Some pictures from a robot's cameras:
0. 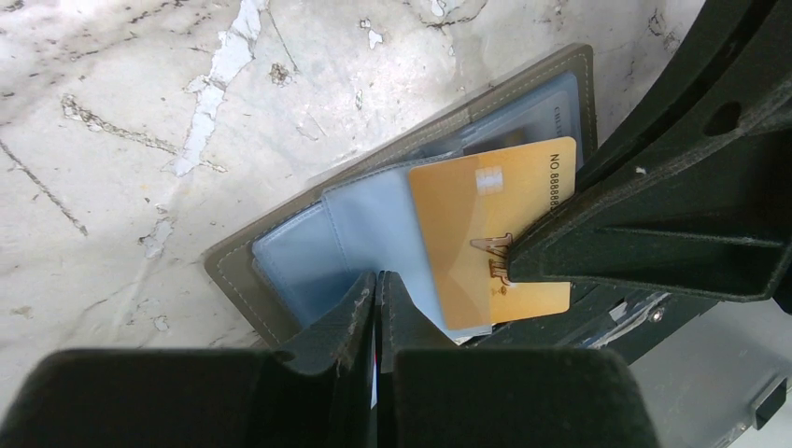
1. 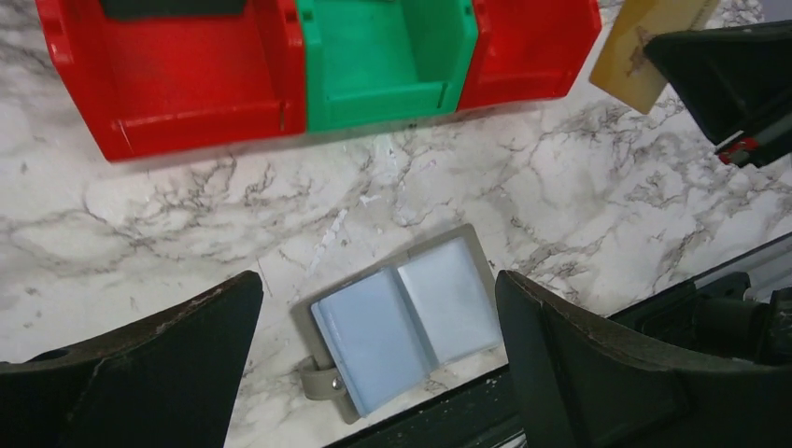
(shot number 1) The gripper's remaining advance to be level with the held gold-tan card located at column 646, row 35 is 19 cm.
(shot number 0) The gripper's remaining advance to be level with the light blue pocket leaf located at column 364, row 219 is 1 cm.
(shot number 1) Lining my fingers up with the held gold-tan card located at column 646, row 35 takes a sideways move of 17 cm to the right.
